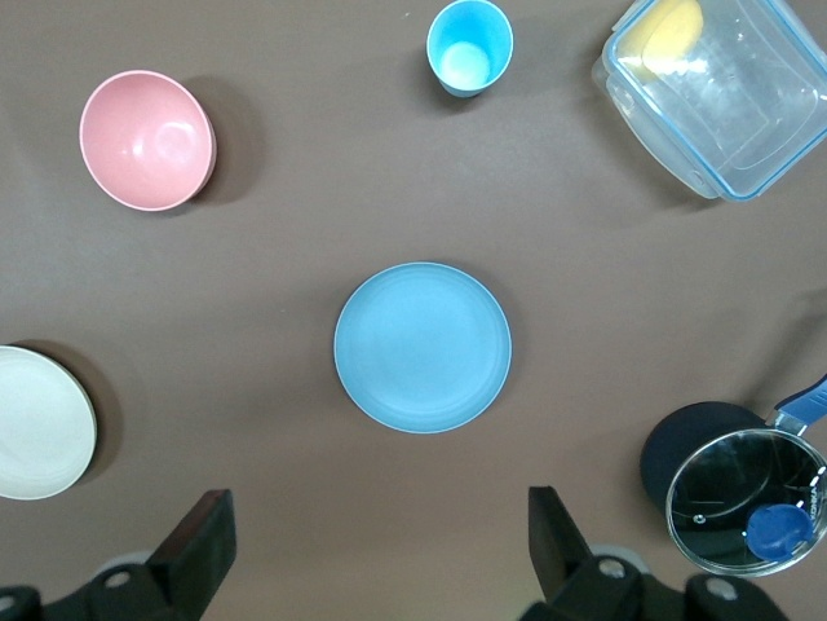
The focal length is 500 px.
For alignment with the blue plate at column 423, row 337, would you move the gripper left or right?
Options: right | left
right
How much more must the gripper move forward for its fingers to be level with the blue plate?
Options: 589 mm | 294 mm | 416 mm
416 mm
